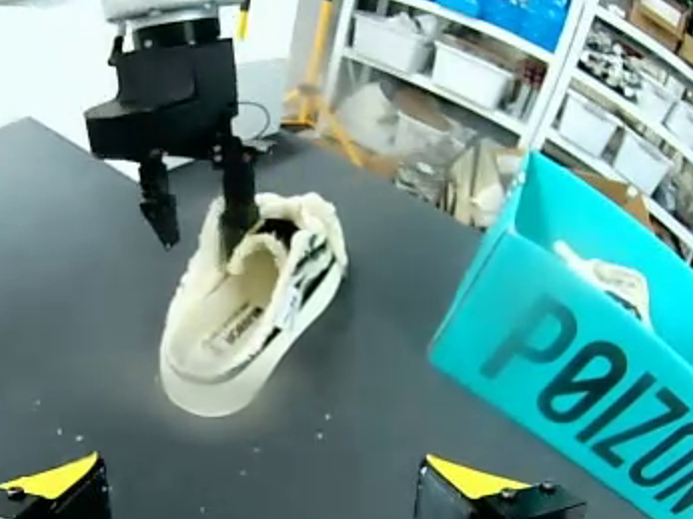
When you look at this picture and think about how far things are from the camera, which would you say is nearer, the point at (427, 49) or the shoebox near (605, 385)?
shoebox near (605, 385)
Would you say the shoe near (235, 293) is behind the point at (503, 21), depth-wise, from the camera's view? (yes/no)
No.
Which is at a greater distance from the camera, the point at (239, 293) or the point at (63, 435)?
point at (239, 293)
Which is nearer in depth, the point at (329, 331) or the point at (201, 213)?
point at (329, 331)
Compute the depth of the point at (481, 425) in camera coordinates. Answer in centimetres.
34.7
